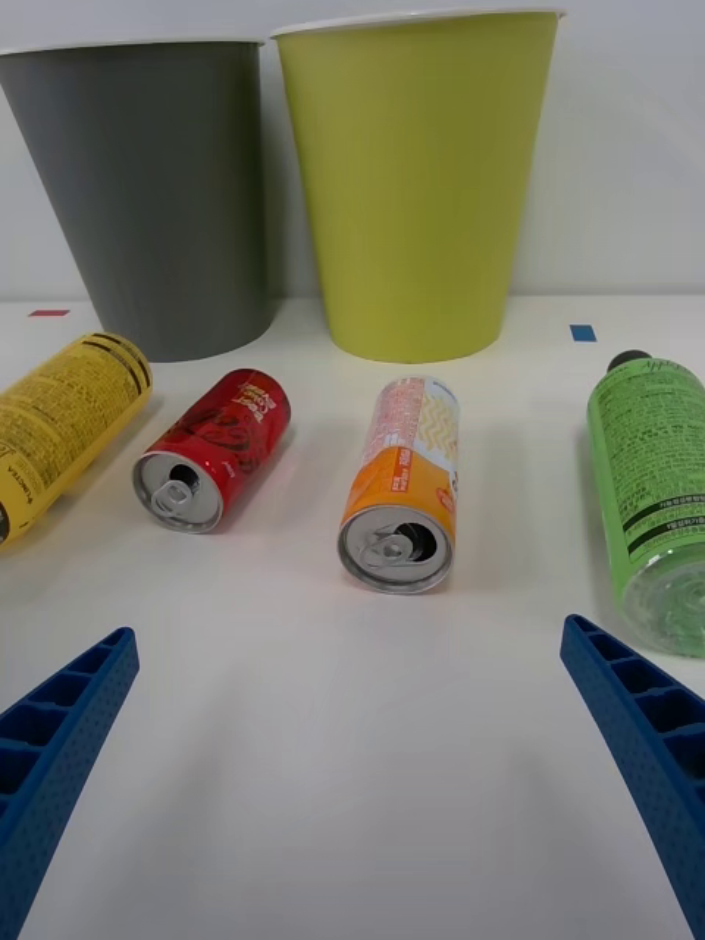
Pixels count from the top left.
What gripper opening do I need for the red can at [218, 447], in mm? No need to be exact. Spell it out. Answer: fifty-two millimetres
Tell me how wide the pink-and-orange can at [404, 486] is. (Unit: mm) No need to be exact. Spell it out. Answer: forty-eight millimetres
Report the depth value at the pink-and-orange can at [404, 486]. (Unit: mm) No need to be exact. Spell it out. Answer: two hundred fifty-four millimetres
ok so the red can at [218, 447] and the green bottle at [654, 498], which one is further away from the camera in this shot Answer: the red can
Check the length of the red can at [218, 447]. (Unit: mm) No need to be exact. Spell it out. Answer: one hundred eleven millimetres
